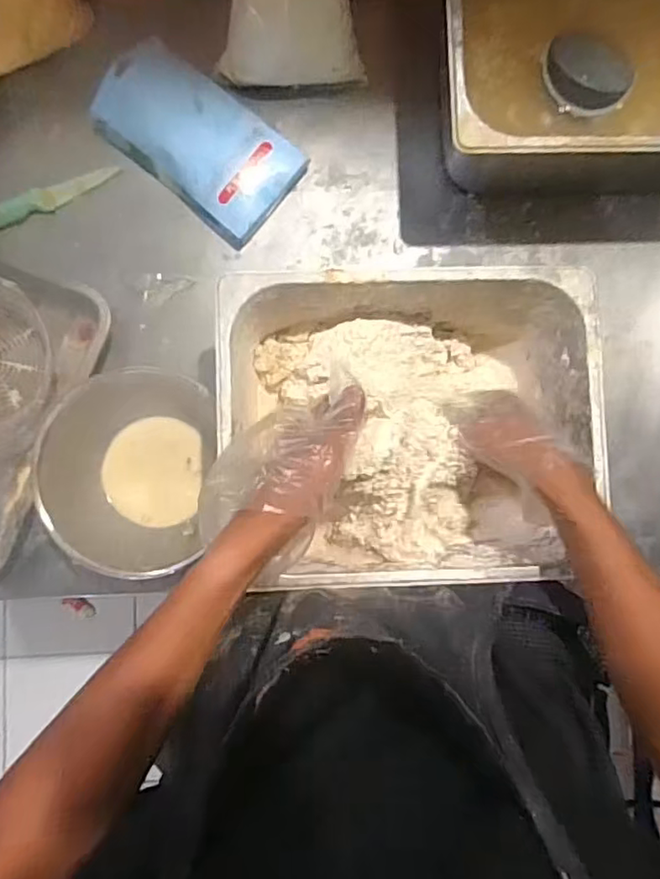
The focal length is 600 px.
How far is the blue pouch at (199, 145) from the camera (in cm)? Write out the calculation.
Edge pixels: (108, 67), (277, 208)
Physical size ~ 22.9 cm
Apparent size = sqrt((277 - 108)**2 + (208 - 67)**2) = 220 px
Depth = focal length * physical size / apparent size = 600 * 22.9 / 220 = 62.5 cm
